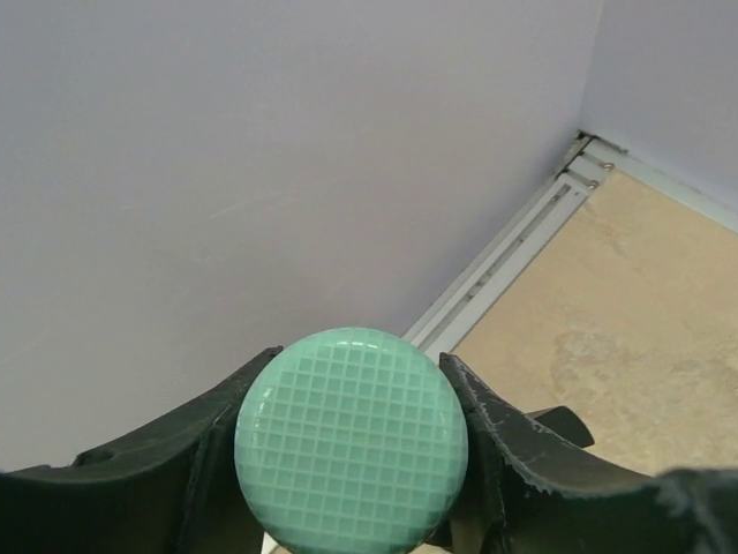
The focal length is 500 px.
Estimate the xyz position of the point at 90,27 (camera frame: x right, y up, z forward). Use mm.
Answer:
(-99, 89, 181)

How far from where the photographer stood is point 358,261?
405mm

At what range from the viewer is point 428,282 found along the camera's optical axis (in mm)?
516

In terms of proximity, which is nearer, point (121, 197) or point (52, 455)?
point (121, 197)

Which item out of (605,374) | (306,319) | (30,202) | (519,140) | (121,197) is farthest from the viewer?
(519,140)

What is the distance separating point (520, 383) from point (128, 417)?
0.328 meters

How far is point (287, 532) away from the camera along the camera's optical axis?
87 mm

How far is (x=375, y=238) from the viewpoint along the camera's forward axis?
0.405 meters

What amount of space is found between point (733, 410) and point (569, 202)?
0.833ft

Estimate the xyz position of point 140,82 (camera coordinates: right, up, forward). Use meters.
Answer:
(-0.093, 0.079, 0.204)

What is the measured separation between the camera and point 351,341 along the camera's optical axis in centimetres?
9.5

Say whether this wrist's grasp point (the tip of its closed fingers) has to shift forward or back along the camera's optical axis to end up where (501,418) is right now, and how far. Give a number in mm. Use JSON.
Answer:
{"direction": "back", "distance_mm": 55}

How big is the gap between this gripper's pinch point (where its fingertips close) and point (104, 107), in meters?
0.149

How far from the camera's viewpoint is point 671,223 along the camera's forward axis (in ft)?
1.607

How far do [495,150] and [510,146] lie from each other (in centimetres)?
2.6

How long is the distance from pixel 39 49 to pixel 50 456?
0.753 ft

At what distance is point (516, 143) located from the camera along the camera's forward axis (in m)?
0.480

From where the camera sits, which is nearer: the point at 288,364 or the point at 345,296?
the point at 288,364

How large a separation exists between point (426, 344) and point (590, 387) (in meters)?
0.165

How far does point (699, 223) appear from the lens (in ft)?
1.584

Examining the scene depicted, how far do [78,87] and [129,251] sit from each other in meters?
0.085

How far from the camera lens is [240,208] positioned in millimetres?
286

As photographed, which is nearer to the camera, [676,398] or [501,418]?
[501,418]

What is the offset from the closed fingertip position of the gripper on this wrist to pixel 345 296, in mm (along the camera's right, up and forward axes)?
(-18, 9, 275)

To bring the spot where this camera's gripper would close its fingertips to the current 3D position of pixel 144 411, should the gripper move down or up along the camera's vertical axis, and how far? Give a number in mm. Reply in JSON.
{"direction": "down", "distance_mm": 62}

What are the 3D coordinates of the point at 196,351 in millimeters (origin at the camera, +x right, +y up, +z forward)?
(-114, -49, 333)

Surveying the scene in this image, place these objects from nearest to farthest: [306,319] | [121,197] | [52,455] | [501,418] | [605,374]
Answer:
[501,418] < [121,197] < [52,455] < [306,319] < [605,374]
